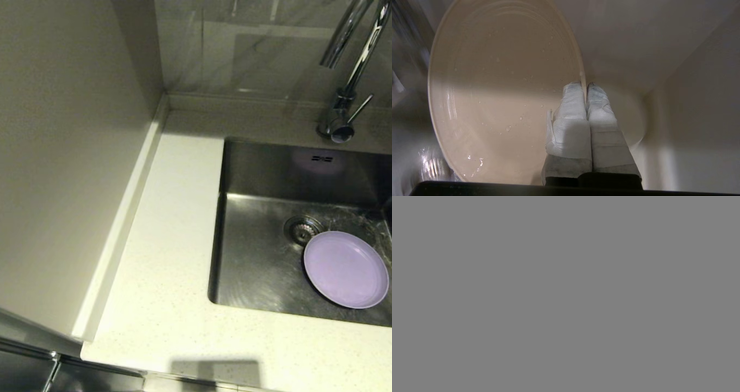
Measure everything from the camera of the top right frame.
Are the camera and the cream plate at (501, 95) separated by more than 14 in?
nope

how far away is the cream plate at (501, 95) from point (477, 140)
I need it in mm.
Roughly 52 mm.

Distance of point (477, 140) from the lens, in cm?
The depth is 17.7 cm.

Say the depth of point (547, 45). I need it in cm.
Roughly 14.4 cm from the viewpoint.

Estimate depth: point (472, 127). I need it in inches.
Point (472, 127) sits about 7.0 in away.

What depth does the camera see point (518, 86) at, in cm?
It's about 16.8 cm away.

